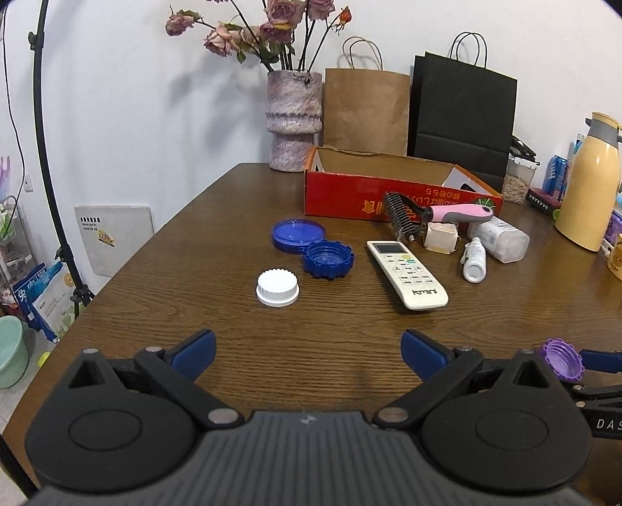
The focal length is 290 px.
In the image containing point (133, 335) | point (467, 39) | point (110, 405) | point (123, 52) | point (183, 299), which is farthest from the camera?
point (123, 52)

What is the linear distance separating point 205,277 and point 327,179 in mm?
220

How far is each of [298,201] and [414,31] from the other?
0.556 meters

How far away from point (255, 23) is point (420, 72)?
0.433 meters

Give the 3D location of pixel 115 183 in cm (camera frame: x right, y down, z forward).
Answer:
(-68.0, -26.9, 82.6)

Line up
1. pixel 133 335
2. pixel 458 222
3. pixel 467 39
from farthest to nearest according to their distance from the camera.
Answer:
pixel 467 39 > pixel 458 222 > pixel 133 335

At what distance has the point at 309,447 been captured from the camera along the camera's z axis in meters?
0.049

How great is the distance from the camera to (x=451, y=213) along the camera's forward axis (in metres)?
0.359

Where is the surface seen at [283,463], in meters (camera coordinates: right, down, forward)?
(-0.005, 0.038, 0.044)

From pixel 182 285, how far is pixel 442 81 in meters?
0.647

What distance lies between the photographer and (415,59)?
0.546 metres

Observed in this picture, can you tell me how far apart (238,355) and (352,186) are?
289mm

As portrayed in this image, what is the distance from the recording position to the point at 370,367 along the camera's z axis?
0.680 ft

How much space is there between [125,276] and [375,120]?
0.597m

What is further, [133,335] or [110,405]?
[133,335]

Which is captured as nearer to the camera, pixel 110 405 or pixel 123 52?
pixel 110 405

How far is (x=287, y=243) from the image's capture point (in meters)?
0.339

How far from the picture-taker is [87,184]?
0.833m

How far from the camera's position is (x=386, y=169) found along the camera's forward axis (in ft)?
1.986

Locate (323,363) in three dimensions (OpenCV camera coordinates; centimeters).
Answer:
(1.1, 7.8, 21.0)

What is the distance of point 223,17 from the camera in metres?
0.541

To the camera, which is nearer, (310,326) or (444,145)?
(310,326)

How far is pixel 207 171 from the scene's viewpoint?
0.790m
